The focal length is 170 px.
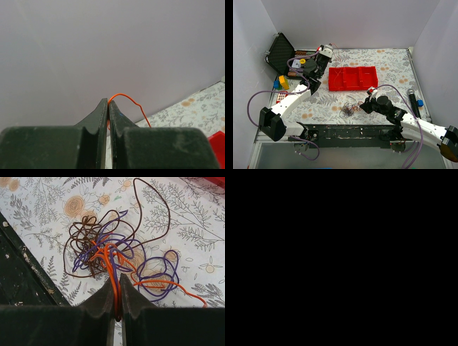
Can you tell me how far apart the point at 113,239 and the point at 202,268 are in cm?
12.4

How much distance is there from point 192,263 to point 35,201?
304 millimetres

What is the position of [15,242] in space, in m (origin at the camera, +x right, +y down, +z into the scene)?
(-0.191, -0.037, 0.342)

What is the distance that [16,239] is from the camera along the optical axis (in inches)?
13.38

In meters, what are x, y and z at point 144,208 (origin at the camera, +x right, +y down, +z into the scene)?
(0.046, -0.077, 0.245)

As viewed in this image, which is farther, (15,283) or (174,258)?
(15,283)

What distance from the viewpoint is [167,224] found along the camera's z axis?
228 millimetres

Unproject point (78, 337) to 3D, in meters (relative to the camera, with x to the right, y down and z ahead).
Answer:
(-0.009, 0.020, 0.045)

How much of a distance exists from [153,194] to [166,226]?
5.3cm

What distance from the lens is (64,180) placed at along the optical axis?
0.314m

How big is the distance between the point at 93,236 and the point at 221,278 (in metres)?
0.183

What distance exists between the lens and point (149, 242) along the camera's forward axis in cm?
23.3

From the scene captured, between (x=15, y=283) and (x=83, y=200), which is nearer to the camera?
(x=83, y=200)

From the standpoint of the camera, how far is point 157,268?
22.3 cm

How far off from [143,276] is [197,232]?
0.292 feet

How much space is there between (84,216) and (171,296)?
7.10 inches

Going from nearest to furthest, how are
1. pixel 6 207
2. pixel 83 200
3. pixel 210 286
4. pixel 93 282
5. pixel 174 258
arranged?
1. pixel 210 286
2. pixel 174 258
3. pixel 93 282
4. pixel 83 200
5. pixel 6 207

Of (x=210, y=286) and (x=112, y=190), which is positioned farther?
(x=112, y=190)

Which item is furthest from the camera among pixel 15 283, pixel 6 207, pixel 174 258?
pixel 6 207

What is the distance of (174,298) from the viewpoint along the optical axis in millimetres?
209

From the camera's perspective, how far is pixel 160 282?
21.9 cm

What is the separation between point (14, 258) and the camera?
33.4 cm

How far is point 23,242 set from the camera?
13.01 inches
